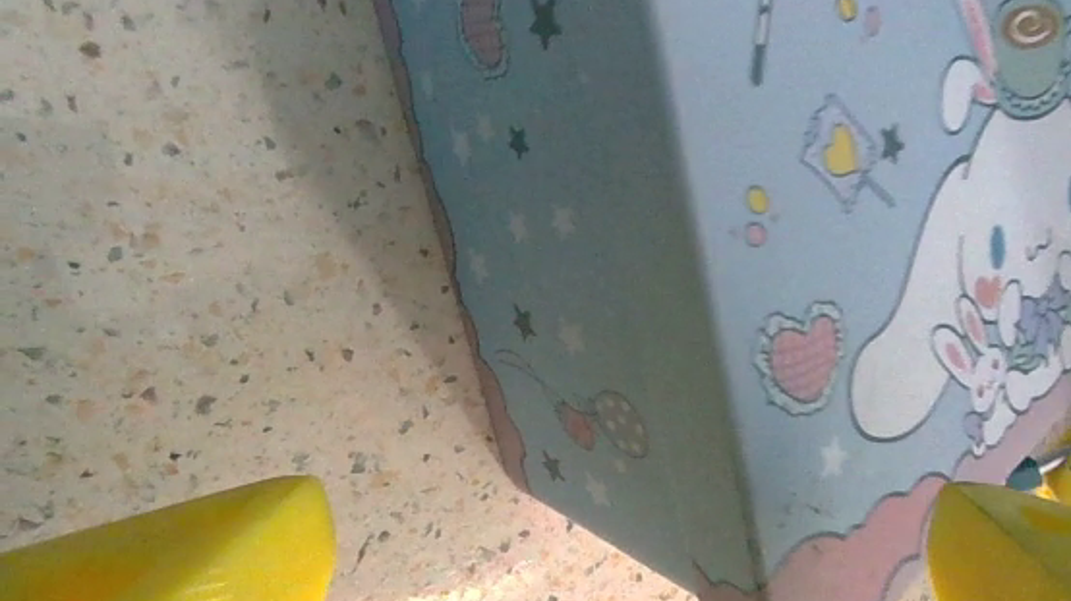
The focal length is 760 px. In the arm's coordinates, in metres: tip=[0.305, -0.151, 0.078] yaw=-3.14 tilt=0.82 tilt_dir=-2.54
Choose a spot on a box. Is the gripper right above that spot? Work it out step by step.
Box: at (783, 74)
Where the gripper would land: (401, 408)
Gap right in the picture ≈ 0.017 m
Gap up in the picture ≈ 0.055 m
Picture right, in the arm's axes = (cos(yaw), sin(yaw)) = (cos(-3.14), sin(-3.14)) = (-1.000, -0.002)
Picture up, in the arm's axes = (-sin(yaw), cos(yaw)) = (0.002, -1.000)
Move = gap right × picture right + gap up × picture up = 0.017 × (-1.000, -0.002) + 0.055 × (0.002, -1.000) = (-0.017, -0.055) m
Goal = tip + move = (0.305, -0.151) + (-0.017, -0.055) = (0.288, -0.206) m
Distance to move = √((-0.017)² + (-0.055)²) = 0.058 m
Lined up (within 0.02 m)? 0.058 ≥ 0.02, so no
